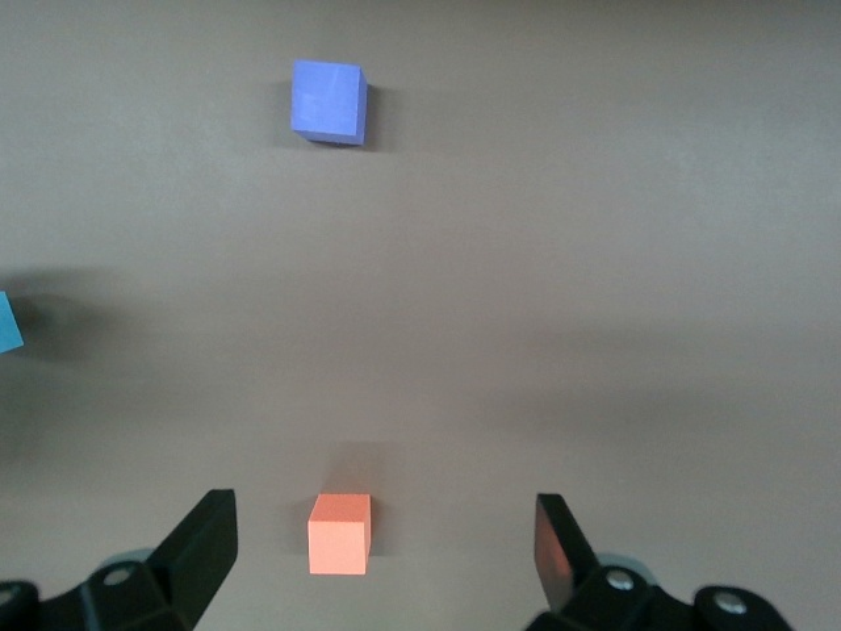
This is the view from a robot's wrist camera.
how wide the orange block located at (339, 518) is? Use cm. A gripper closing on the orange block located at (339, 518) needs an opening of about 6.4 cm.
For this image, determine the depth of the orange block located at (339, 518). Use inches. The orange block located at (339, 518) sits 21.5 in from the camera.
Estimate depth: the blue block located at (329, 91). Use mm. The distance between the lens and the blue block located at (329, 91) is 460 mm.
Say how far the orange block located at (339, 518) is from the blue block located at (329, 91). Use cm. In the real scene, the orange block located at (339, 518) and the blue block located at (329, 91) are separated by 43.1 cm, point to point.
